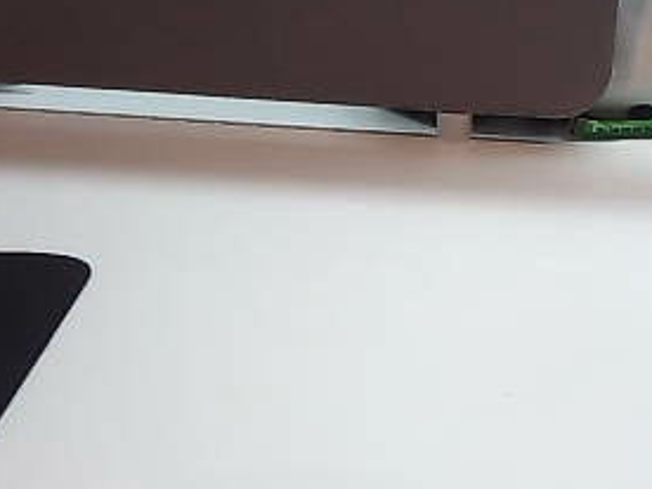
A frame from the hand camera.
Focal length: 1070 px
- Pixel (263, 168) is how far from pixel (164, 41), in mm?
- 122 millimetres.
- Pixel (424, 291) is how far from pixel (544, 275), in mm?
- 64 millimetres.
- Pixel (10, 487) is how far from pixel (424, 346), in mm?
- 174 millimetres.
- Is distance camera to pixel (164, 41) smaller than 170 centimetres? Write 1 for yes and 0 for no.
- 1
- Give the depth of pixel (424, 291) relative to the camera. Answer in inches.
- 20.4 inches.
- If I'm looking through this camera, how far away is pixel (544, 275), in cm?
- 52.9 centimetres.
